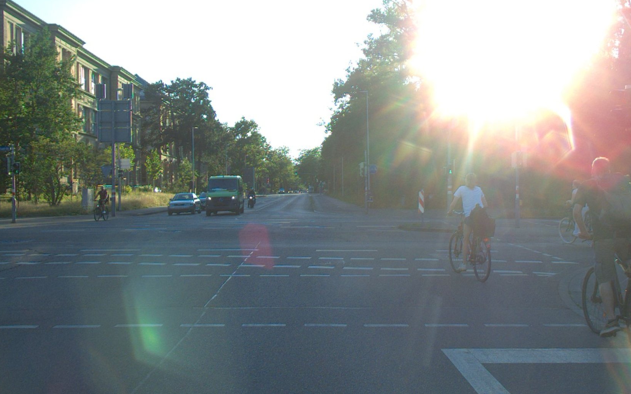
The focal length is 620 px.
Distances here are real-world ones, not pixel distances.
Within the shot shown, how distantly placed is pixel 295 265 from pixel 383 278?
255 cm

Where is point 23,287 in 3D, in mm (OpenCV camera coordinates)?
(-4619, 1364, 9931)

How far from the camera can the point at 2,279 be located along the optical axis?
436 inches

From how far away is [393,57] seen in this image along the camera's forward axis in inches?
1819

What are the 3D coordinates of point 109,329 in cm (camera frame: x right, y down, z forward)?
(-225, 138, 683)

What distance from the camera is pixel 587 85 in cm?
4484

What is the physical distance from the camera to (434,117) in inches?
1620

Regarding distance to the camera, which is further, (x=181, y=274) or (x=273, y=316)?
(x=181, y=274)

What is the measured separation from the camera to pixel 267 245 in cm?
1686

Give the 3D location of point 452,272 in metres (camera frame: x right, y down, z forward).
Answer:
(2.49, 1.31, 11.23)

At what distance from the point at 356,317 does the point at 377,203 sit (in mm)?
39725

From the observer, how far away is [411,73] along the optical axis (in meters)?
44.5

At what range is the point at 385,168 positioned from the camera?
4622 cm

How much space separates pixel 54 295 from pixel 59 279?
1.79 metres

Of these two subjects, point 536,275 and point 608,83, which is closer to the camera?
point 536,275

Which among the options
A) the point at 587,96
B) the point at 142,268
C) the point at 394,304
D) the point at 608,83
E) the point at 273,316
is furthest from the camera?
the point at 587,96

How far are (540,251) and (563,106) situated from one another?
39.6 metres

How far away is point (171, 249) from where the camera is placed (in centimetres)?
1589

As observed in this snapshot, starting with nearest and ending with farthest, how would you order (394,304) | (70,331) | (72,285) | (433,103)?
(70,331), (394,304), (72,285), (433,103)

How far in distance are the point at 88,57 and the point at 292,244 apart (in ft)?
200

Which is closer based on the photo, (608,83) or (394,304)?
(394,304)

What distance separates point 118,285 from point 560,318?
6676mm

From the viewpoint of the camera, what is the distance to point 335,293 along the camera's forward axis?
30.1 ft
